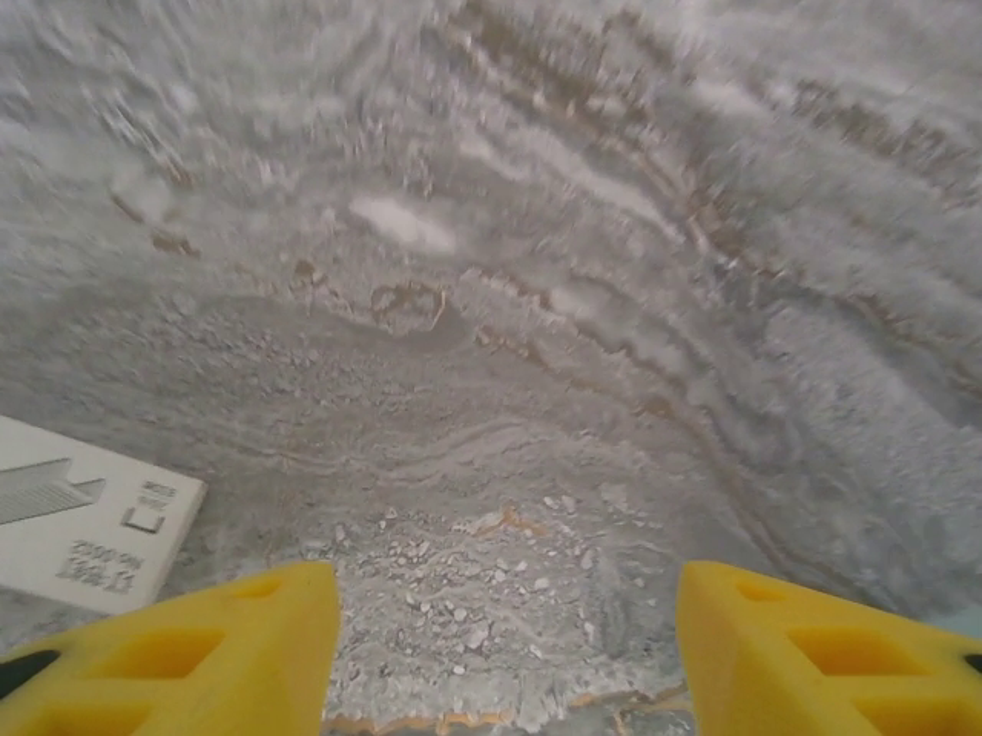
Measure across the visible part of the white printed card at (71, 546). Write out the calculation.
Real span ≈ 3.1 cm
Edges: (54, 601), (104, 449)
Span in pixels = √((104 − 54)² + (601 − 449)²) = 160 px
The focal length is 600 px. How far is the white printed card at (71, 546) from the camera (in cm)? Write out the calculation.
Distance from the camera = focal length × real span ÷ span in pixels = 600 × 3.1 ÷ 160 = 11.6 cm
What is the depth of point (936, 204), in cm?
28.0
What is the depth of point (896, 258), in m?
0.260
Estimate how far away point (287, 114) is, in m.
0.179
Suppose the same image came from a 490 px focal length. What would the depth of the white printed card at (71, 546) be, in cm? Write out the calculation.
Distance from the camera = focal length × real span ÷ span in pixels = 490 × 3.1 ÷ 160 = 9.5 cm
